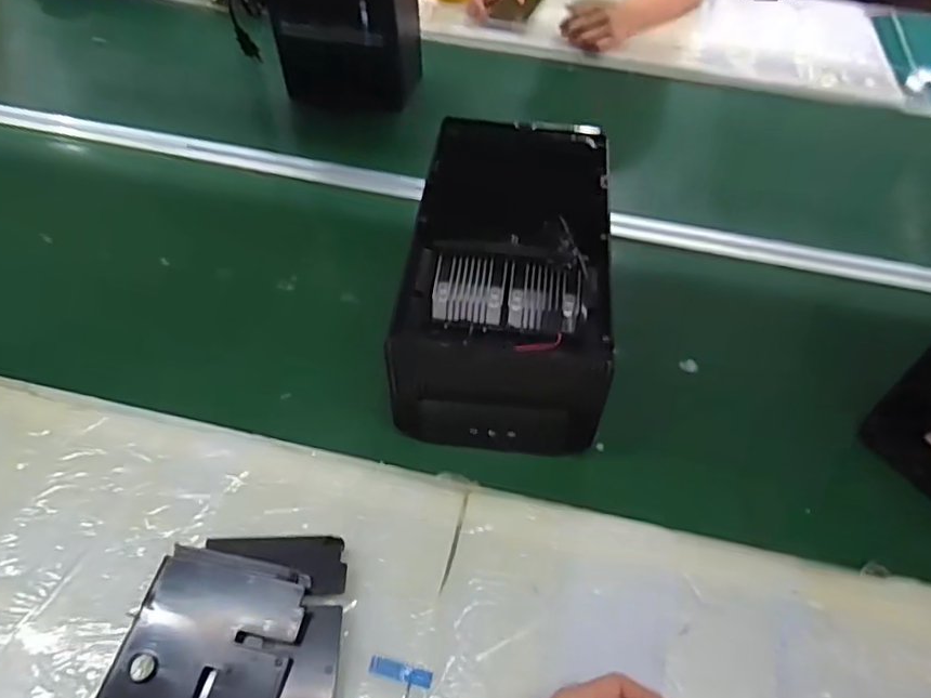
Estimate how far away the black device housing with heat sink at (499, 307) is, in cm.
63.8
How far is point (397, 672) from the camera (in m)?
0.479
